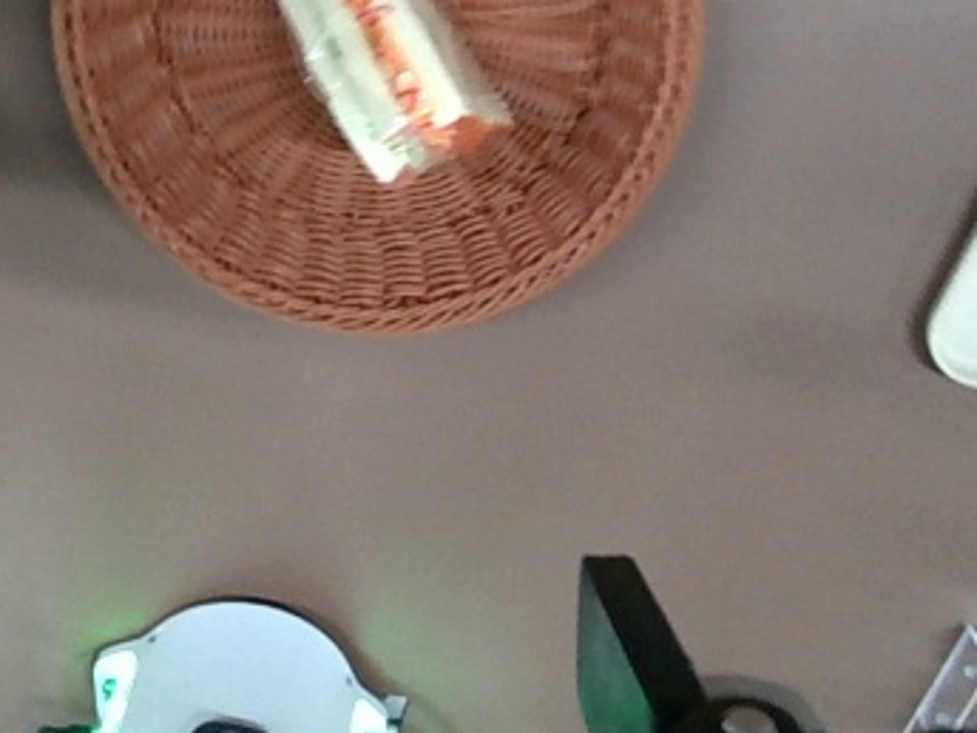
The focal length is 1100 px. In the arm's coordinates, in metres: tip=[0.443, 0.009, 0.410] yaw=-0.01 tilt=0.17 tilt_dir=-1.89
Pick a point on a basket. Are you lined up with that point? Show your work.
Basket: pixel (200, 177)
Going straight down, the gripper lands at: (404, 106)
Error right in the image ≈ -0.107 m
Error up in the image ≈ -0.060 m
Image right, in the arm's axes = (cos(yaw), sin(yaw)) = (cos(-0.01), sin(-0.01)) = (1.000, -0.010)
Image up, in the arm's axes = (-sin(yaw), cos(yaw)) = (0.010, 1.000)
Move = error right × image right + error up × image up = -0.107 × (1.000, -0.010) + (-0.060) × (0.010, 1.000) = (-0.108, -0.059) m
Target = tip + move = (0.443, 0.009) + (-0.108, -0.059) = (0.335, -0.050) m
Length of the move = √((-0.108)² + (-0.059)²) = 0.123 m
Lined up (within 0.02 m)? 0.123 ≥ 0.02, so no
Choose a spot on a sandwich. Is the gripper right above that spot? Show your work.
Sandwich: pixel (379, 26)
Going straight down, the gripper lands at: (404, 106)
Error right in the image ≈ -0.011 m
Error up in the image ≈ 0.027 m
Image right, in the arm's axes = (cos(yaw), sin(yaw)) = (cos(-0.01), sin(-0.01)) = (1.000, -0.010)
Image up, in the arm's axes = (-sin(yaw), cos(yaw)) = (0.010, 1.000)
Move = error right × image right + error up × image up = -0.011 × (1.000, -0.010) + 0.027 × (0.010, 1.000) = (-0.011, 0.027) m
Target = tip + move = (0.443, 0.009) + (-0.011, 0.027) = (0.432, 0.036) m
Length of the move = √((-0.011)² + 0.027²) = 0.029 m
Lined up (within 0.02 m)? 0.029 ≥ 0.02, so no
